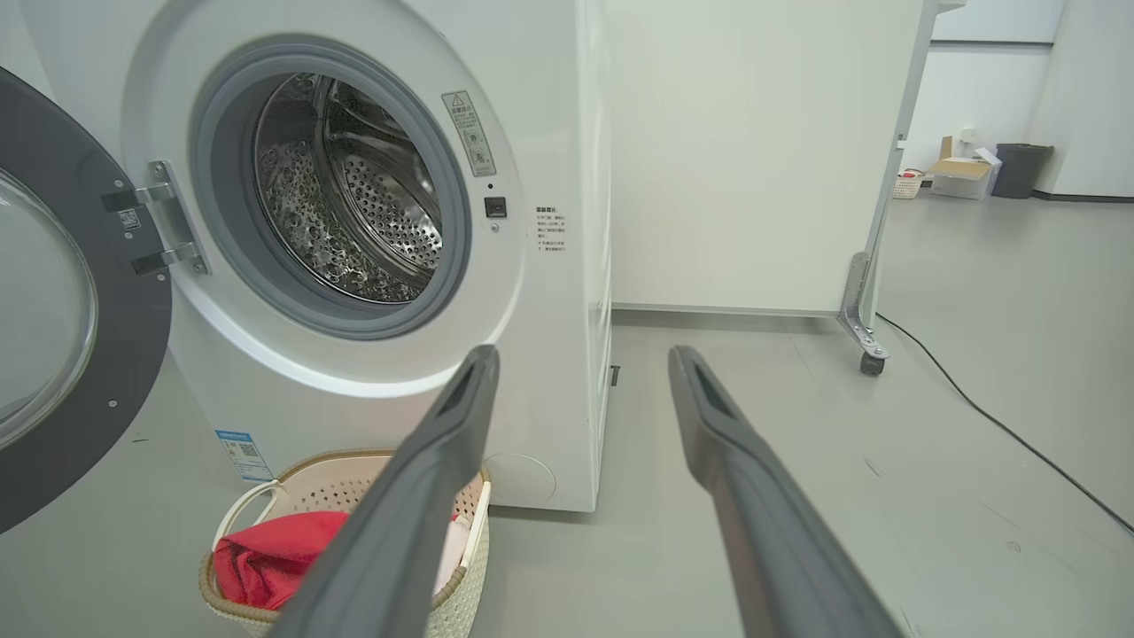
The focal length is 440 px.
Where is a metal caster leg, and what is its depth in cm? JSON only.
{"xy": [875, 355], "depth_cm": 89.0}
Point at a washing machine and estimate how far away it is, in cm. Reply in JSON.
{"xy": [305, 178], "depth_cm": 69.7}
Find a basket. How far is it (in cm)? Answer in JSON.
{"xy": [337, 475], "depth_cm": 56.2}
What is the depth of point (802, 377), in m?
0.92
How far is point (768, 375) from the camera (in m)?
0.93
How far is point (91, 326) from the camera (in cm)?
39.5
